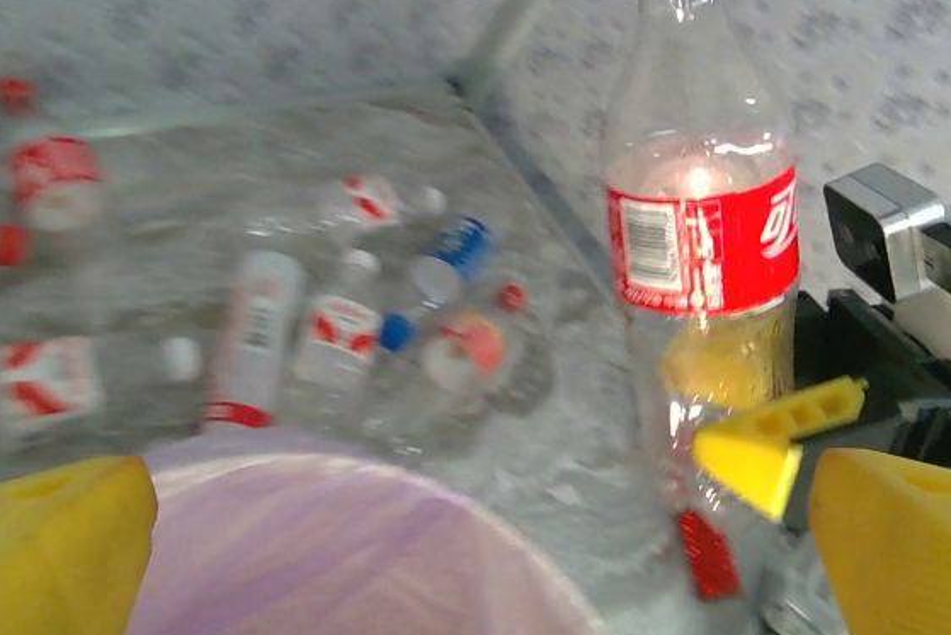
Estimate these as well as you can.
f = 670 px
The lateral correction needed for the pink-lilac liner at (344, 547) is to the left.
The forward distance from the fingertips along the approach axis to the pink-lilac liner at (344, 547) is 0.112 m.
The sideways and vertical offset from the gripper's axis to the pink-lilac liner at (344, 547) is 0.051 m left and 0.148 m down.
